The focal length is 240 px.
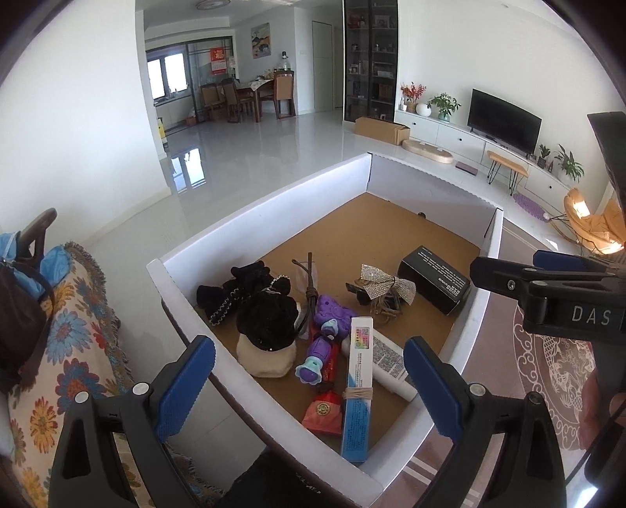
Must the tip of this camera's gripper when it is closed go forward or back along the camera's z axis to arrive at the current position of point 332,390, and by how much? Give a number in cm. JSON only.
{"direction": "forward", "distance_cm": 8.2}

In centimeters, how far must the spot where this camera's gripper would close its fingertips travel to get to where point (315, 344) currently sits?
9.1

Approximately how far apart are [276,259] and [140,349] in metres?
0.915

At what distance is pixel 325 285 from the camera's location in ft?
1.039

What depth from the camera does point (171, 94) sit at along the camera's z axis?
3175 millimetres

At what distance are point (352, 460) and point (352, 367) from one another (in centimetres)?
8.8

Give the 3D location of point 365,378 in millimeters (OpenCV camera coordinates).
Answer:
(53, 97, 199)

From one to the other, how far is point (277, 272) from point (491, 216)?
14.95 inches

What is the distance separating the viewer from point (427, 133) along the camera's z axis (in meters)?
2.270

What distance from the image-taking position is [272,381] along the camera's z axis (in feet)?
0.758

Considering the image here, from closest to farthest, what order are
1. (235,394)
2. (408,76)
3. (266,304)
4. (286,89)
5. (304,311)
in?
(235,394) < (266,304) < (304,311) < (408,76) < (286,89)

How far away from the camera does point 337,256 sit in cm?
35.6

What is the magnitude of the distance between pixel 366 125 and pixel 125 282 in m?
2.884

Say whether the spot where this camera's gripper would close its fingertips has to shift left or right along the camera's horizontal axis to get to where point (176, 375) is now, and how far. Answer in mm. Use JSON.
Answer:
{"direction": "left", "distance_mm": 47}

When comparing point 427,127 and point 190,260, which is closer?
point 190,260

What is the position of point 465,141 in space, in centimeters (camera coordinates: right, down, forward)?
(174.6, -143.1, 195.5)

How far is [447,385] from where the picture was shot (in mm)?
67

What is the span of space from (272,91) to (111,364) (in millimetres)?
4379

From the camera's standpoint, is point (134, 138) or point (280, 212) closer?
point (280, 212)

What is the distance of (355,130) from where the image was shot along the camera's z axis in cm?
262.9

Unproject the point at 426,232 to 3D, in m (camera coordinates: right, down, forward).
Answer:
(0.218, -0.071, 0.397)

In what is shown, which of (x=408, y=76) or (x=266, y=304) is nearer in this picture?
(x=266, y=304)

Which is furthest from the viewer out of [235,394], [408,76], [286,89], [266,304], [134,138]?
[286,89]

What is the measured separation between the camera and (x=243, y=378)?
0.482ft

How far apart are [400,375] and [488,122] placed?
9.886 feet

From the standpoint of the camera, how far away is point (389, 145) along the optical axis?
237.3 centimetres

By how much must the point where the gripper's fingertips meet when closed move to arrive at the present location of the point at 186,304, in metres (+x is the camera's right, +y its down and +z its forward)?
(-0.105, -0.005, 0.061)
